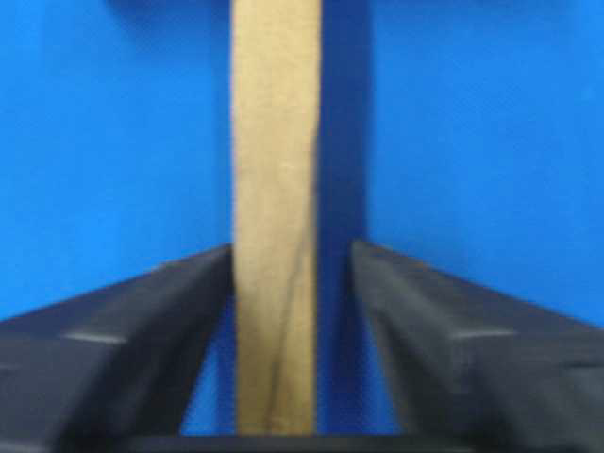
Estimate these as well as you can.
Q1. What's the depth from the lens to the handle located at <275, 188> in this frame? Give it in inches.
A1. The depth is 5.6 in.

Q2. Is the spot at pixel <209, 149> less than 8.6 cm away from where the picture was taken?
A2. no

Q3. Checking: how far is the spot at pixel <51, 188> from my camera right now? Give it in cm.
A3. Its depth is about 16.0 cm.

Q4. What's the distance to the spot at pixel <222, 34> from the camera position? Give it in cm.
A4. 16.6 cm, roughly.

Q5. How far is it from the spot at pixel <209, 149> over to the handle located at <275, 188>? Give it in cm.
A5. Straight line: 2.8 cm.

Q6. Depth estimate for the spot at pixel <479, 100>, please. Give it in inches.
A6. Around 6.3 in.

